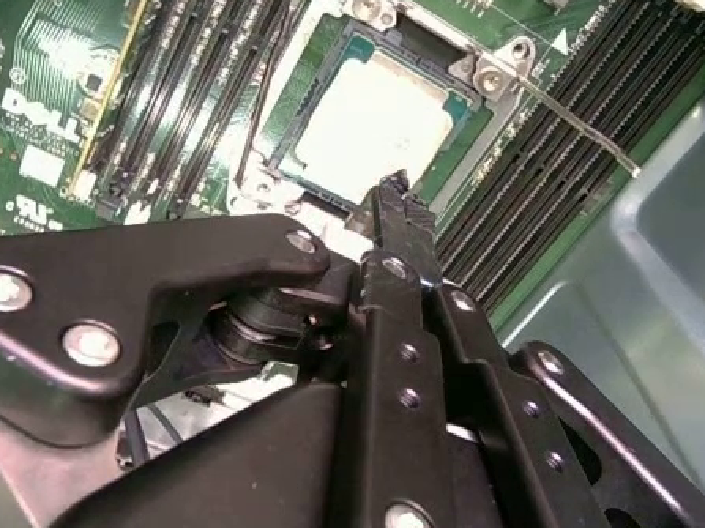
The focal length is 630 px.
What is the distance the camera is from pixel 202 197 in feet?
0.739

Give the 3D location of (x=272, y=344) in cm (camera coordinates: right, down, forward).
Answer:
(-1.4, 1.4, 11.1)

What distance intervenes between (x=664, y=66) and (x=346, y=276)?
14.5 centimetres

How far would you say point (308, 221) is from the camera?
0.224 m

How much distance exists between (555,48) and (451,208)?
6.4cm

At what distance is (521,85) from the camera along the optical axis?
205 mm

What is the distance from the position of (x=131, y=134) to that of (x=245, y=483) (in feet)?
0.549

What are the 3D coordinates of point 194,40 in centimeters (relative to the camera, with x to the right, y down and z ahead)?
(-4.9, -7.0, 19.4)

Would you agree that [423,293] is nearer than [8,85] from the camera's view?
Yes

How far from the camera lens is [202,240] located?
0.098 m

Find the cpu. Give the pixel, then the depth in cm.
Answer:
[371, 122], 20.4 cm

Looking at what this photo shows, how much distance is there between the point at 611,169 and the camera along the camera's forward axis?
0.220 meters

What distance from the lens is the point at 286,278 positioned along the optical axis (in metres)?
0.106

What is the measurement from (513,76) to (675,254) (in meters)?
0.077

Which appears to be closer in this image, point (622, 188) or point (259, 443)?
point (259, 443)

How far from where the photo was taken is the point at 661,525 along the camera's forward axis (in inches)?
3.78

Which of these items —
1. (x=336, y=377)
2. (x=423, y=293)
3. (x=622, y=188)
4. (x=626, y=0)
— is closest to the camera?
(x=336, y=377)

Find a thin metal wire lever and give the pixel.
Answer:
(582, 128)

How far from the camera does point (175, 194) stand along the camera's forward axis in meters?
0.219
